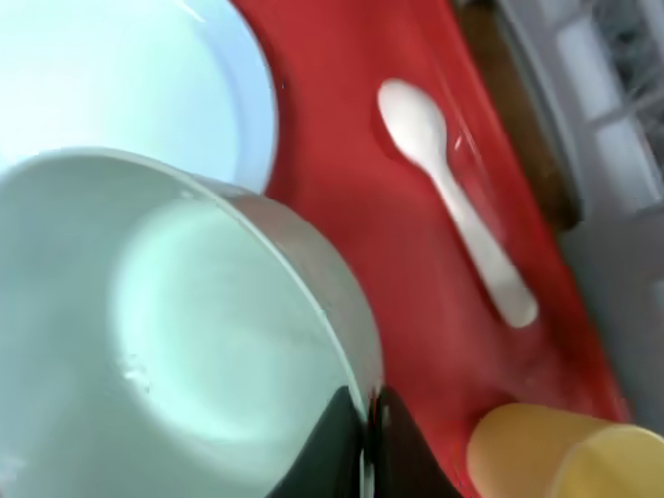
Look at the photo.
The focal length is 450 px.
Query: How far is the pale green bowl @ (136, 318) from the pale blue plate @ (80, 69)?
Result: 5.8 inches
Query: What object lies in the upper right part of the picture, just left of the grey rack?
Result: a white spoon
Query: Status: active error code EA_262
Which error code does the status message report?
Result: EA_262
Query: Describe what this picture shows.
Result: A gripper holds the rim of a pale green bowl above a red surface with a white spoon, a yellow cup and a pale blue plate-like dish, beside a grey rack.
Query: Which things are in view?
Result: bowl, spoon, yellow cup, pale blue dish, red surface, grey rack, gripper
